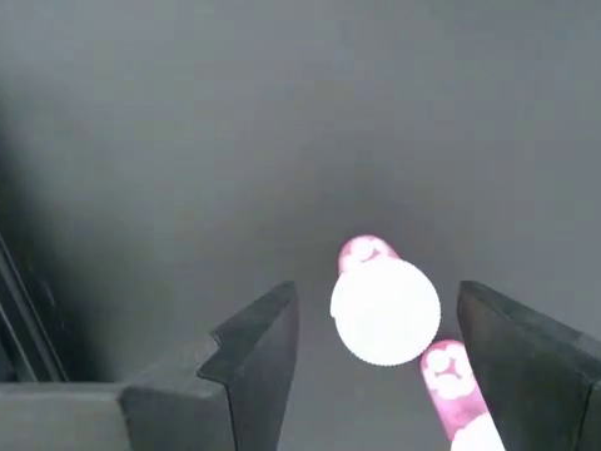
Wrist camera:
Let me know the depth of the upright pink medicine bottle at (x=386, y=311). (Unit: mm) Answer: About 94 mm.
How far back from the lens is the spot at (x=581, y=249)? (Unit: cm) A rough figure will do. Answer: About 15 cm.
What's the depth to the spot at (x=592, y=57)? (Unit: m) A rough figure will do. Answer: About 0.14 m.
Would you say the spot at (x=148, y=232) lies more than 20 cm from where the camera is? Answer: No.
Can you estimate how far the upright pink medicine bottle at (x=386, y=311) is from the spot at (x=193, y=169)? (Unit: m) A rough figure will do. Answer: About 0.10 m.
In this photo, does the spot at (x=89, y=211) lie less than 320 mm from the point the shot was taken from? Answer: Yes.
